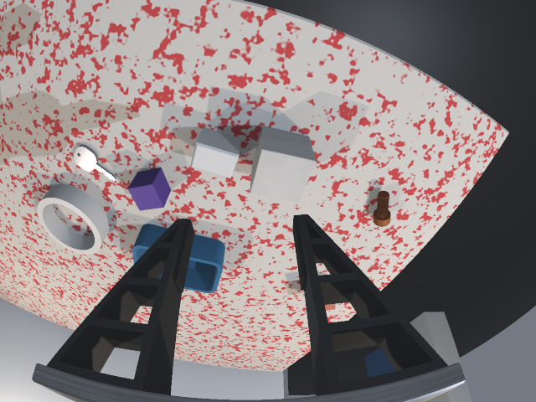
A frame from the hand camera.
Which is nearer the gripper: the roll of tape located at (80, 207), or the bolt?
The bolt
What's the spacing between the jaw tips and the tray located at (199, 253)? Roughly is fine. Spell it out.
Nineteen centimetres
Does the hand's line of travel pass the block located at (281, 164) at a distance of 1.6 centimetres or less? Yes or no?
No
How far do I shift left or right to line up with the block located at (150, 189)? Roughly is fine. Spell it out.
Left: nine centimetres
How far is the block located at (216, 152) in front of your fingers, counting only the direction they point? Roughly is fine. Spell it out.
Ten centimetres
